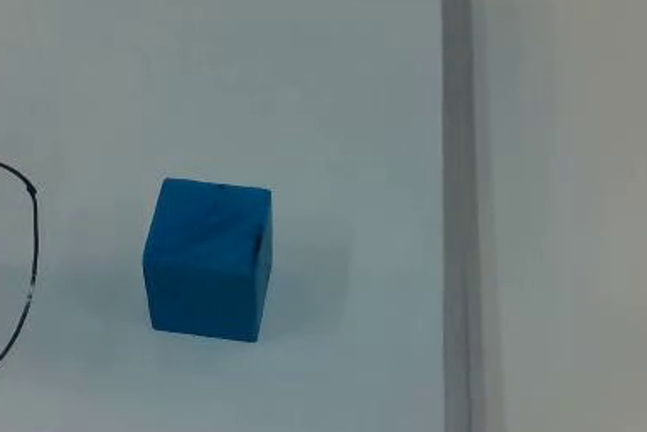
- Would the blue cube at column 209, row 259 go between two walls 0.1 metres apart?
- yes
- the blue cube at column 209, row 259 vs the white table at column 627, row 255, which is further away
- the white table
